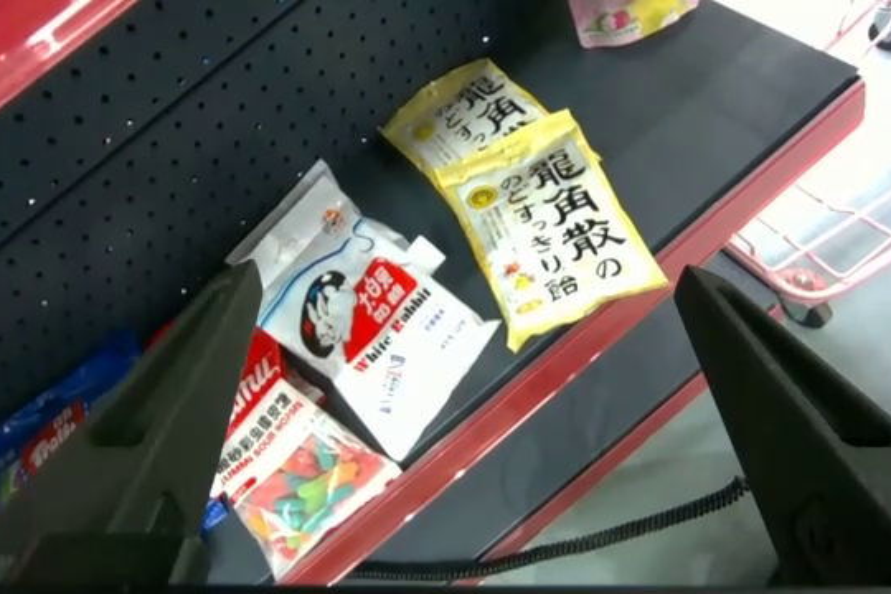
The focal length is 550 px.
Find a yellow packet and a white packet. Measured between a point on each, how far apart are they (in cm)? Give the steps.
Yellow packet: pixel (566, 258), depth: about 43.9 cm
White packet: pixel (357, 311), depth: about 45.3 cm
Offset in the image plane: about 17.5 cm
Depth offset = 45.3 - 43.9 = 1.4 cm
Distance = sqrt(offset in the image plane^2 + depth offset^2) = sqrt(17.5^2 + 1.4^2) = 17.6 cm
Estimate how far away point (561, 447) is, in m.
0.786
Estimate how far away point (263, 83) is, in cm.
46.2
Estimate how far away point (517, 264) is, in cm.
44.6
